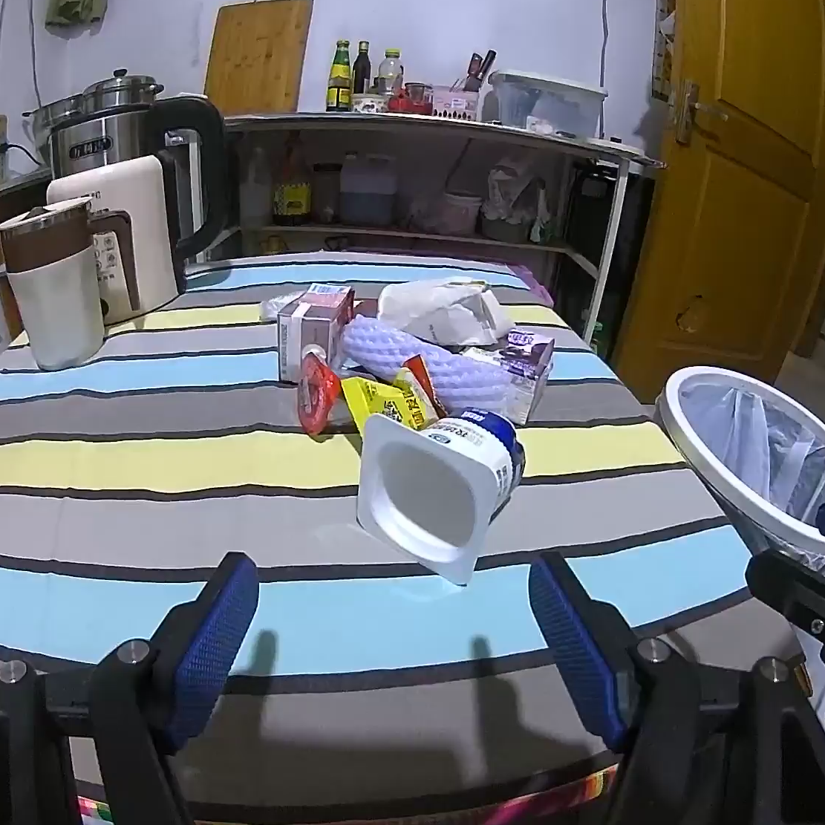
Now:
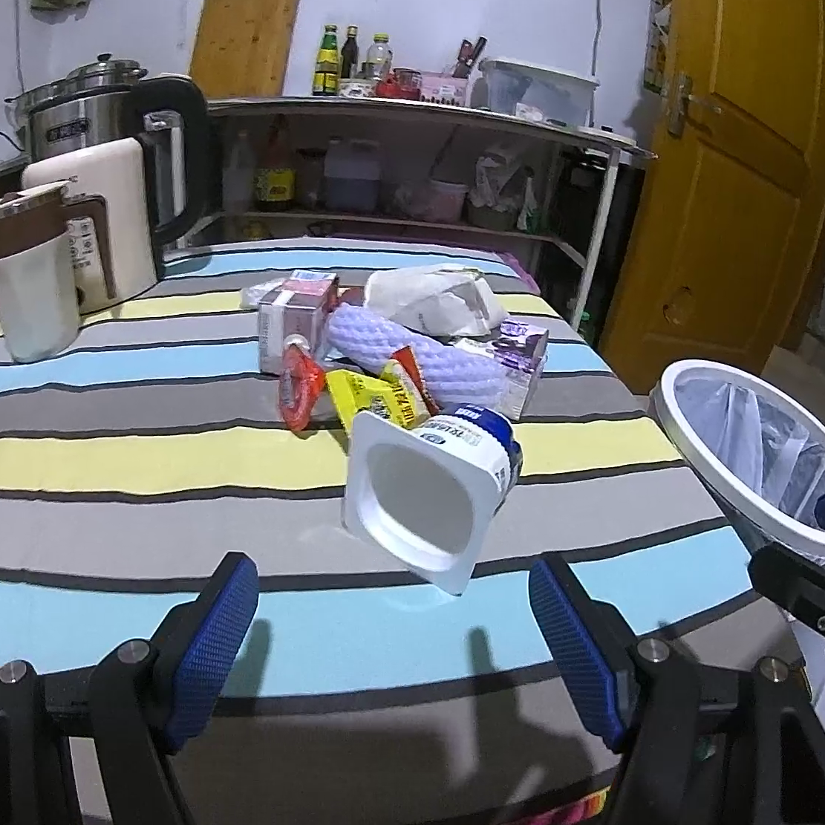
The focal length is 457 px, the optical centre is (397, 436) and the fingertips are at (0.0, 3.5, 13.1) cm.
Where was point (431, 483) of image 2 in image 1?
[438, 481]
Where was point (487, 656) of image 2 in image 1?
[489, 643]
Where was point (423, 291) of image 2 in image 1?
[434, 303]
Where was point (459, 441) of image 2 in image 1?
[463, 441]
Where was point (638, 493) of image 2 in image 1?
[640, 493]
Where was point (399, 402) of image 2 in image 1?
[410, 407]
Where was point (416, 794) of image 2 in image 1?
[419, 769]
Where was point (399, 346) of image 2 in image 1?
[411, 355]
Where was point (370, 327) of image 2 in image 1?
[383, 337]
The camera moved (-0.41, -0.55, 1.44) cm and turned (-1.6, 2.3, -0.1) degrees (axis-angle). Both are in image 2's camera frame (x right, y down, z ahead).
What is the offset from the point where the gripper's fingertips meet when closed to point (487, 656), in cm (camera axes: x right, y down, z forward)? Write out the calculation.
Match in image 1: (489, 643)
Lens distortion: too large to triangulate
Depth ≈ 15.7 cm
Right of the camera ≈ 3.4 cm
Down from the camera ≈ 8.4 cm
Offset = (right, down, depth) - fingertips = (3.4, 8.4, 15.7) - (0.0, 3.5, 13.1) = (3.4, 4.9, 2.6) cm
Would closing now pinch that exact spot? no
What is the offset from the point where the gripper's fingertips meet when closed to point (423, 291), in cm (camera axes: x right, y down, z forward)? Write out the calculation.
Match in image 1: (434, 303)
Lens distortion: small
Corrected for the turn = (434, 303) rotated by (1.6, -2.3, 0.1) degrees = (416, 289)
Disparity in x = 416 - 423 = -7 px, too small to triangulate
Depth ≈ 27.8 cm
Right of the camera ≈ 1.7 cm
Down from the camera ≈ -9.1 cm
Offset = (right, down, depth) - fingertips = (1.7, -9.1, 27.8) - (0.0, 3.5, 13.1) = (1.7, -12.6, 14.7) cm
Would closing now pinch that exact spot? no
